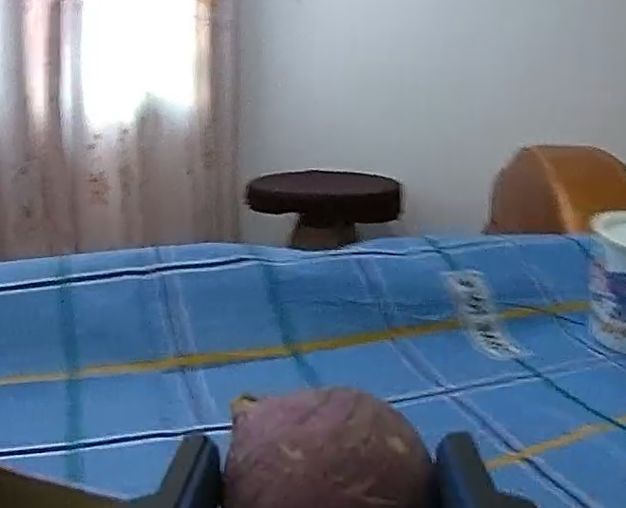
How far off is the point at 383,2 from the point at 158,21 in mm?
1001

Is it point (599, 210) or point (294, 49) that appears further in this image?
point (294, 49)

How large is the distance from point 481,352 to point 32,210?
1.243 metres

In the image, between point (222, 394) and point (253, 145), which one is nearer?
point (222, 394)

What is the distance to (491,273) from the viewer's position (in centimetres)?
47.4

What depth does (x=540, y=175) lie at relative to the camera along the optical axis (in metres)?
1.466

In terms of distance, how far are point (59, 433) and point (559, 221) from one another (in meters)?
1.261

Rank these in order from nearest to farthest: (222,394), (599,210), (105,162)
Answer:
(222,394) < (599,210) < (105,162)

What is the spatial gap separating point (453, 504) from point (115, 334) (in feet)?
1.105

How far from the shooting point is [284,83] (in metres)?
2.568

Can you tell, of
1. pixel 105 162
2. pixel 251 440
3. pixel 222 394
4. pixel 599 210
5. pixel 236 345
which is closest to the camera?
pixel 251 440

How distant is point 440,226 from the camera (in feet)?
8.401

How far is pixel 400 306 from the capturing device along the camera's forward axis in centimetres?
44.1

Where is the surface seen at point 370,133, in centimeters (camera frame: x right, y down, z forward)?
(25.5, -53.8, 254.0)

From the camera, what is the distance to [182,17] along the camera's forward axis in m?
2.098

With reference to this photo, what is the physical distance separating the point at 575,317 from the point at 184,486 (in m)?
0.453

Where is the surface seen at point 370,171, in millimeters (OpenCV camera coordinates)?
(257, -371, 2575)

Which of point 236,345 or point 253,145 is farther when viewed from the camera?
point 253,145

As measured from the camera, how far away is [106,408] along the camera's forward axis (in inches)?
13.06

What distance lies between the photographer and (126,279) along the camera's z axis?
1.363ft

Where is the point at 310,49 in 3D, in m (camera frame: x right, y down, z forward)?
(-0.016, -0.924, 2.513)

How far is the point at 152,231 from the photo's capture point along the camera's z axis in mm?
2077

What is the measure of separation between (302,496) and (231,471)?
0.74 inches
